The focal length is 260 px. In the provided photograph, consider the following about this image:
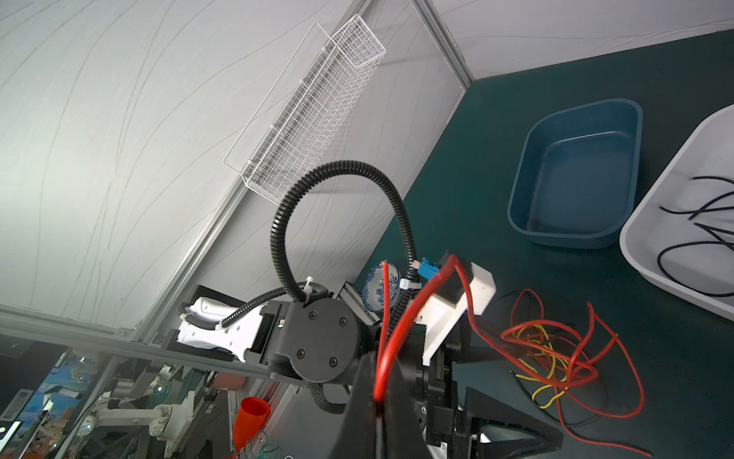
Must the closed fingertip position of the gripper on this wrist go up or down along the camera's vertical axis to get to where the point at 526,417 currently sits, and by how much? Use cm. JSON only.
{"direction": "down", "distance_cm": 8.9}

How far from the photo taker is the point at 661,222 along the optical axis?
1.174 ft

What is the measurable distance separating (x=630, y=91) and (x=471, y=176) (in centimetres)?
31.8

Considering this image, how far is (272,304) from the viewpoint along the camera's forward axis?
0.888 feet

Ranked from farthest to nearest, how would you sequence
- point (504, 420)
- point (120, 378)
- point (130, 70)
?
point (120, 378)
point (130, 70)
point (504, 420)

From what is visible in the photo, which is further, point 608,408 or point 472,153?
point 472,153

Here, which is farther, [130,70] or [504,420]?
[130,70]

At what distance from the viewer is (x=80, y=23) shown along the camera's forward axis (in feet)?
1.353

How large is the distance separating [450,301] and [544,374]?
0.291m

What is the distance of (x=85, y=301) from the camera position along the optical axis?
49.3cm

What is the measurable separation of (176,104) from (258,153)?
0.160 metres

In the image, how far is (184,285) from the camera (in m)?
0.553

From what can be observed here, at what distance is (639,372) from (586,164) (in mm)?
318

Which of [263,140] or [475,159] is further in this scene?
[475,159]

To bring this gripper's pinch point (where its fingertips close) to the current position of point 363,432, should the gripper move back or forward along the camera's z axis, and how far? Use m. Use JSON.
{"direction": "back", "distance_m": 0.033}

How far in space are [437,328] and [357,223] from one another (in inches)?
23.03

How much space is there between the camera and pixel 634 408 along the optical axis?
30.8 centimetres

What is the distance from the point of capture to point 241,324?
0.282m

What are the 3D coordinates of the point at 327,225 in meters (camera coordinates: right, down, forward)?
(-0.146, 0.011, 0.725)

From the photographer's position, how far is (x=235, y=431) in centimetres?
72.7

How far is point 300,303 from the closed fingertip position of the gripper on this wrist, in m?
0.140

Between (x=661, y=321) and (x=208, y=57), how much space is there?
0.828m

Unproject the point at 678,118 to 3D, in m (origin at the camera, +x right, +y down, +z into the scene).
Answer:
(0.477, -0.154, 0.411)

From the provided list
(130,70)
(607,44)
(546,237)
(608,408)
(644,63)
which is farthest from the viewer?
(607,44)

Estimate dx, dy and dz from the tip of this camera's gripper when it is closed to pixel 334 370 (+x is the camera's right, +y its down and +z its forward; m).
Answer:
(-0.032, 0.053, 0.097)

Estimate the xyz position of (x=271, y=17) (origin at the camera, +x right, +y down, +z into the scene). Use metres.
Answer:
(-0.229, -0.403, 0.542)

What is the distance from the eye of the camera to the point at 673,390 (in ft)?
0.965
